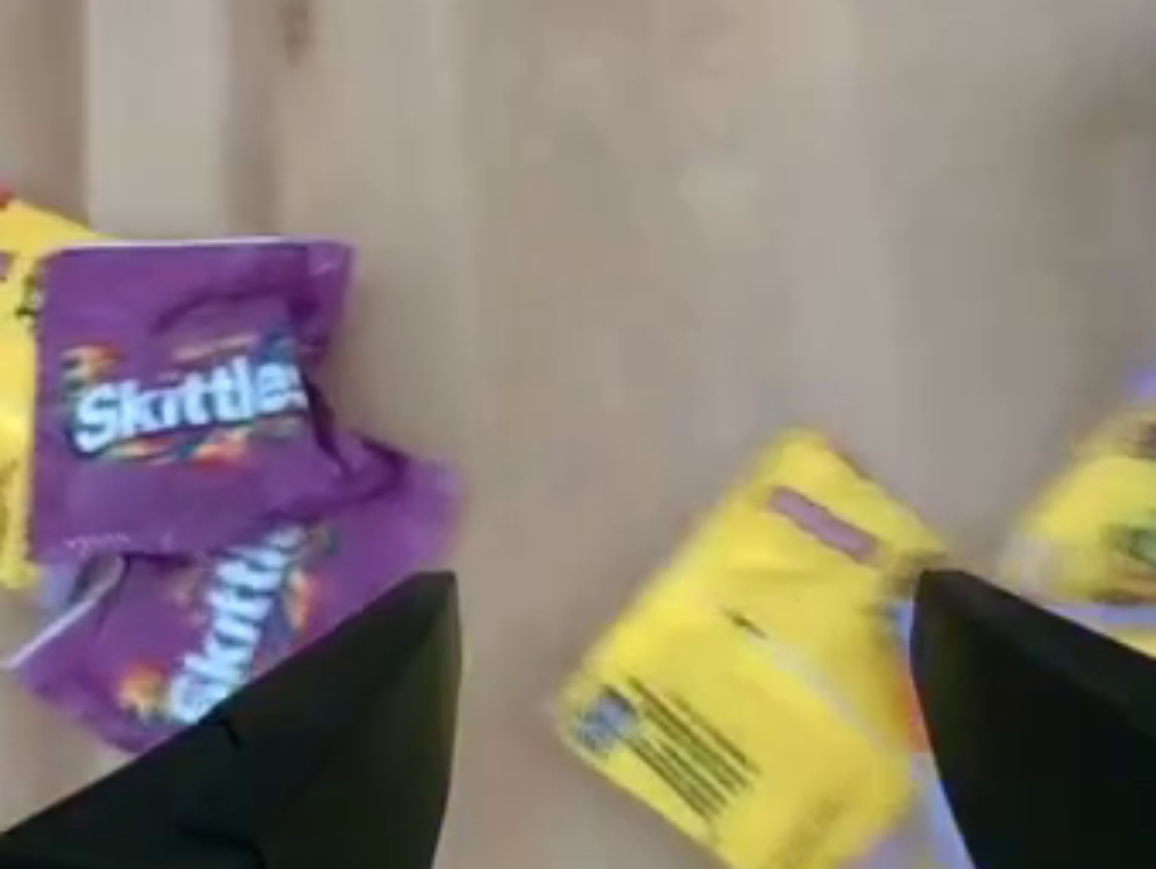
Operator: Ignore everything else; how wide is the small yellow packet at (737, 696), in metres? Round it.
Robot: 0.08 metres.
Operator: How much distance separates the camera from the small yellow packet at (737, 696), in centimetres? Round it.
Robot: 22 centimetres.
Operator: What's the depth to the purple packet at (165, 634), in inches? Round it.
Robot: 9 inches.
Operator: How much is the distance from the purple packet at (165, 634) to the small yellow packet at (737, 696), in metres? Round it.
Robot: 0.12 metres.
